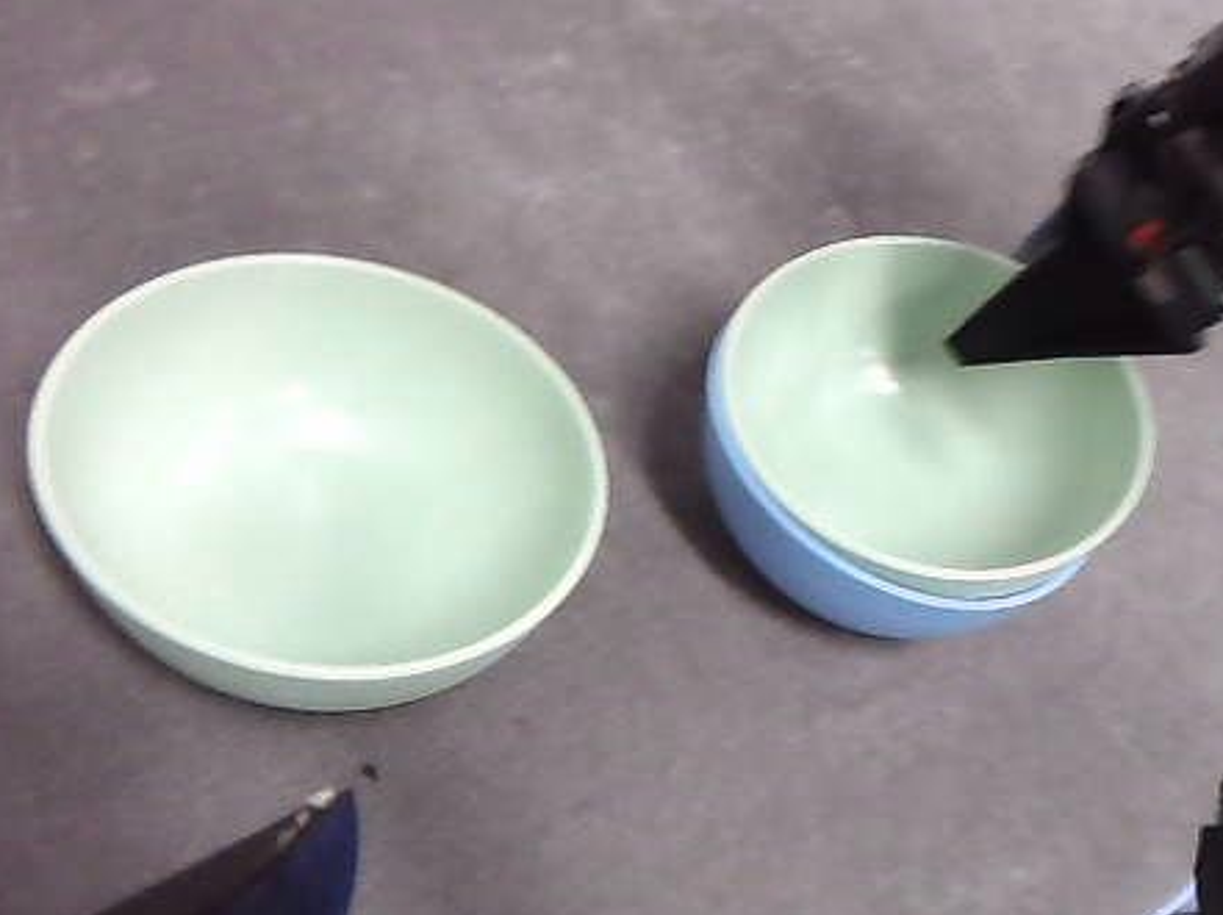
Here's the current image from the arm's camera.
Verify: width of the pale green bowl near 317,475 > 20cm? Write 1 for yes and 0 for no.
0
Next, the distance between the blue bowl near 836,589 and the pale green bowl near 317,475. Give it in centimeters.
Around 15.9cm, point to point.
